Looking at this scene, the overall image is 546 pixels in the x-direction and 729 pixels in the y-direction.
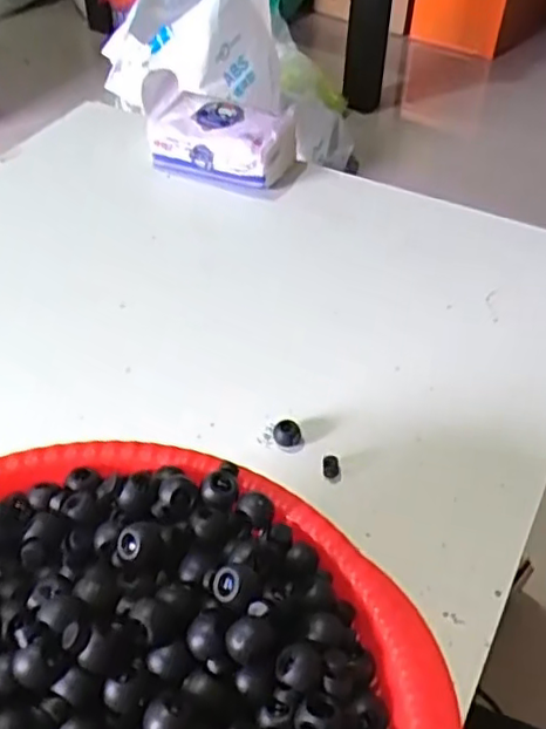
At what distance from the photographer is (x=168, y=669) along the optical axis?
23.7 centimetres

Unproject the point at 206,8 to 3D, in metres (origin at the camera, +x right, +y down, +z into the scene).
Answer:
(-0.112, -0.602, 1.249)

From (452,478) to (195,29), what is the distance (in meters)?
1.119

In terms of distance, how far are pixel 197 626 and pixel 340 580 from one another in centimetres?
5.8

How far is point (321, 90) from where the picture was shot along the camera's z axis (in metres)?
1.815

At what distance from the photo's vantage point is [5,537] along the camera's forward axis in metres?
0.268

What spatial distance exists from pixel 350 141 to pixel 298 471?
1.411m

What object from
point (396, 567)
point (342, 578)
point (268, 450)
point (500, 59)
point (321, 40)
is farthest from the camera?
point (321, 40)

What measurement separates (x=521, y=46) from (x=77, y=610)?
2180mm

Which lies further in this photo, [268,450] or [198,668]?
[268,450]

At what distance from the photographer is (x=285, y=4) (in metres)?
2.326

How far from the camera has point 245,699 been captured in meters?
0.239

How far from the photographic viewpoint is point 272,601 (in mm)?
252

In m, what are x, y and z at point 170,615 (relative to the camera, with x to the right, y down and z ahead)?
(-0.035, 0.086, 0.245)

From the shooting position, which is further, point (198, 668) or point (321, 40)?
point (321, 40)

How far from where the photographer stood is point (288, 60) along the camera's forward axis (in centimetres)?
168.1

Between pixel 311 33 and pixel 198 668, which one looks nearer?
pixel 198 668

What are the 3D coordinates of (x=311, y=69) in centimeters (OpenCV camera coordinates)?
(9.2, -71.2, 178.1)

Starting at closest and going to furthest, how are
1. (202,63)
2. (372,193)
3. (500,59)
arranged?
(372,193) < (202,63) < (500,59)

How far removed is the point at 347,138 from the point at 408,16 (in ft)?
3.467

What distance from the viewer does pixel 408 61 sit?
2.211 metres

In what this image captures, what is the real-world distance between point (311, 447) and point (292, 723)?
19.7 cm

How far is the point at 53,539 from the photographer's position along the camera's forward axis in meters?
0.269
